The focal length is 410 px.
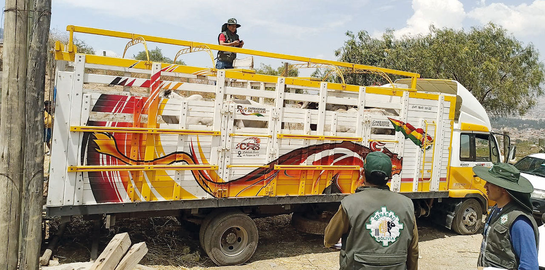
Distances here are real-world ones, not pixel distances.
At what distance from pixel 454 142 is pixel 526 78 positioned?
45.1ft

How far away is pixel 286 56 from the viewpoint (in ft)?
20.3

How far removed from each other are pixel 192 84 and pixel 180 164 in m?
1.03

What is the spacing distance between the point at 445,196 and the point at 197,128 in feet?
16.7

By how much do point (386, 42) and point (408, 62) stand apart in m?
2.06

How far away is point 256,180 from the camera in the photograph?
5.81m

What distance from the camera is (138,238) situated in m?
6.38

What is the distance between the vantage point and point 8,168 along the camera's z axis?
3803 millimetres

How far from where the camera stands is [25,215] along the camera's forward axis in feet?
13.0

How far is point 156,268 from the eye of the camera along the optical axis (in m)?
5.45

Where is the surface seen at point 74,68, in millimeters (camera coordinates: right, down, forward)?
(-2218, -742, 4613)

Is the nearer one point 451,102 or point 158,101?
point 158,101

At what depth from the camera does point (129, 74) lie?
568 centimetres

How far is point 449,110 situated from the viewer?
7617mm

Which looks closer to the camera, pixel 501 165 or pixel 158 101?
pixel 501 165

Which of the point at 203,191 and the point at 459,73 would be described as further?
the point at 459,73

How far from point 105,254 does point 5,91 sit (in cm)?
176

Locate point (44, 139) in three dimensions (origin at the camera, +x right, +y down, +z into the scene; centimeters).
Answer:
(-230, 5, 414)

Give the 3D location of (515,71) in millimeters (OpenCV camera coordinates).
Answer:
(10804, -2829, 18297)

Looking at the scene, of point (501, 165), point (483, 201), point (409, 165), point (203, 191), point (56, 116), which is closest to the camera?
point (501, 165)

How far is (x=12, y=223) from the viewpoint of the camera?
3.85 meters

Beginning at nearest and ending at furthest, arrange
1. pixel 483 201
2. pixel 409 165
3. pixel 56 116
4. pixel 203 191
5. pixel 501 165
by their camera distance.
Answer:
pixel 501 165 < pixel 56 116 < pixel 203 191 < pixel 409 165 < pixel 483 201

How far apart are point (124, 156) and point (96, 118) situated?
54cm
